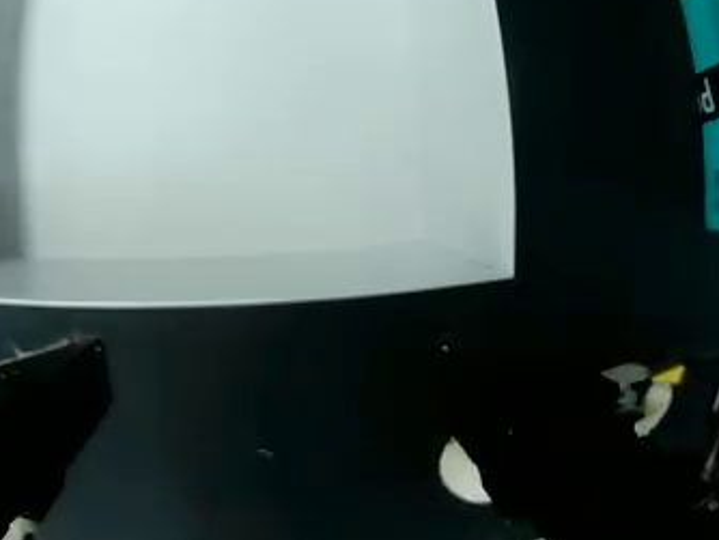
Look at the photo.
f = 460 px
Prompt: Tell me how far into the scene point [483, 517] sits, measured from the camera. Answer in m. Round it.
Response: Maybe 0.44 m.

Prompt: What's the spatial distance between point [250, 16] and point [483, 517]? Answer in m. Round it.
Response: Roughly 0.54 m in a straight line.

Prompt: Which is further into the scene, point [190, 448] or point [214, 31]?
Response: I'd go with point [190, 448].

